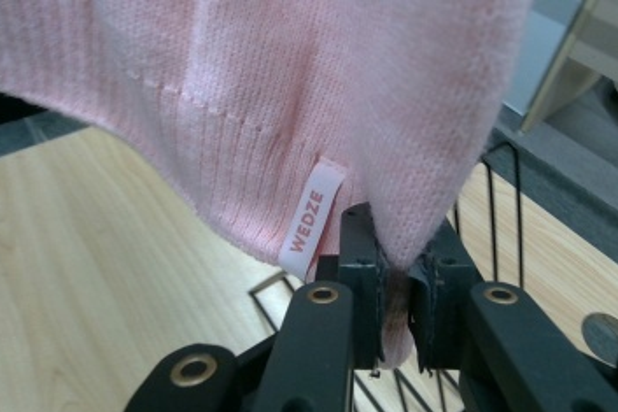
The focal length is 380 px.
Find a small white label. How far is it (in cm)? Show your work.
Location: (314, 218)
Endpoints: (296, 212), (327, 224)
Size in the image = sqrt((327 - 296)^2 + (224 - 212)^2) = 33 px
Actual size: about 1.2 cm
Distance = focal length * actual size / size in the image = 380 * 1.2 / 33 = 13.8 cm
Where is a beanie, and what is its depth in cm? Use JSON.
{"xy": [277, 106], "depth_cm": 12.4}
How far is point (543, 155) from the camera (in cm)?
138.9
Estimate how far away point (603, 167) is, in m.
1.371
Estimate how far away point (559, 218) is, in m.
1.208
